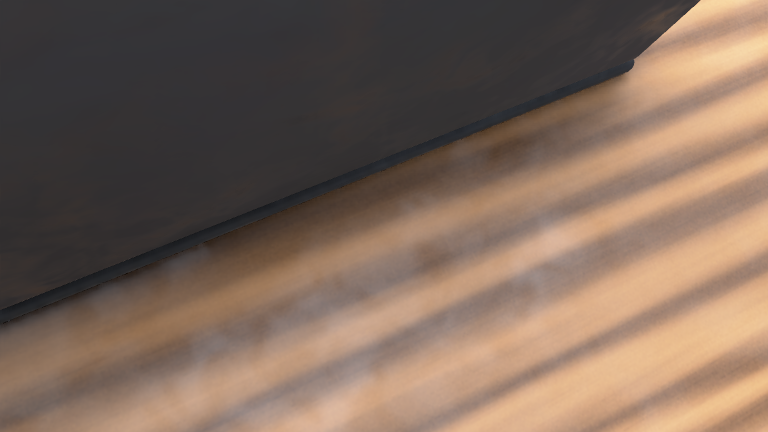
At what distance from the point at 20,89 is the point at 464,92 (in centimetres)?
21.1

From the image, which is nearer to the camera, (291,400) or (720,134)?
(291,400)

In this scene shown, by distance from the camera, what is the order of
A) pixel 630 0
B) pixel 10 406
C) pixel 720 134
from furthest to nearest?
pixel 720 134 > pixel 10 406 > pixel 630 0

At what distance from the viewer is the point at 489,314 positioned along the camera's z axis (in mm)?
358

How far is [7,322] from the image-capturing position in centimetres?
31.5

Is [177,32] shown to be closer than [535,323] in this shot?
Yes

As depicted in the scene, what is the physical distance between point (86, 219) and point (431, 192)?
0.210 metres

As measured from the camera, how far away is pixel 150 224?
27.5 cm

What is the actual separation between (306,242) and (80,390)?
0.151m

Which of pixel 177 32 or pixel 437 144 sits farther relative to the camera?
pixel 437 144

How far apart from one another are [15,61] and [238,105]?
7.7 cm

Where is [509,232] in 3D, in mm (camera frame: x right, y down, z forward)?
(84, 11, 374)

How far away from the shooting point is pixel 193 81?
0.566 feet

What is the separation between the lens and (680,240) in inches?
15.42

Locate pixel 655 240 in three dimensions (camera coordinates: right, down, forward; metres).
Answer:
(0.190, 0.017, 0.389)

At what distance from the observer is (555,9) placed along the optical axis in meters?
0.247

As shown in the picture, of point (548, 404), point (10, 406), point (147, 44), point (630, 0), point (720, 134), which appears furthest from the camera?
point (720, 134)

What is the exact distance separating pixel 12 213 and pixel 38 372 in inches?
6.03

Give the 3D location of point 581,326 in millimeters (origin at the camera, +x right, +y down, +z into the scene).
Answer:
(129, 72, 365)

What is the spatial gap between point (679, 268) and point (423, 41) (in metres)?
0.274

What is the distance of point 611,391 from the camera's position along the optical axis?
35.7 centimetres

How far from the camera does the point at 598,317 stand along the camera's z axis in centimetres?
36.8

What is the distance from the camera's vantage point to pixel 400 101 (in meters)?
0.269
